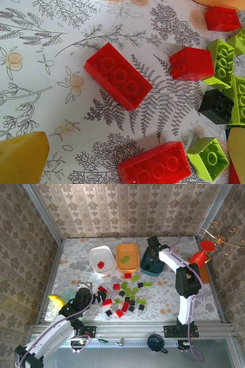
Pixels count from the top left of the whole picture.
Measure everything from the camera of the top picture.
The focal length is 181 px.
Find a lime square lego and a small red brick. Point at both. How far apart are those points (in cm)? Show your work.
Lime square lego: at (208, 158), depth ≈ 18.6 cm
Small red brick: at (222, 18), depth ≈ 27.0 cm
Difference across the image ≈ 17.9 cm
Depth difference = 27.0 - 18.6 = 8.4 cm
Straight-line distance = √(difference across the image² + depth difference²) = √(17.9² + 8.4²) = 19.8 cm
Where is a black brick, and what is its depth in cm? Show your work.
Position in the image: (216, 106)
Opposite edges: (208, 118), (225, 96)
Size in pixels = √((225 - 208)² + (118 - 96)²) = 28 px
True size ≈ 3.4 cm
Depth = focal length · true size / size in pixels = 181 · 3.4 / 28 = 22.0 cm
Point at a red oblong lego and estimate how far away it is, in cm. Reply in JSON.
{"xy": [154, 165], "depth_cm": 16.2}
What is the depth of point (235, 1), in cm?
27.3
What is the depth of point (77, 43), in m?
0.192
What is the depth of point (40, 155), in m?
0.088
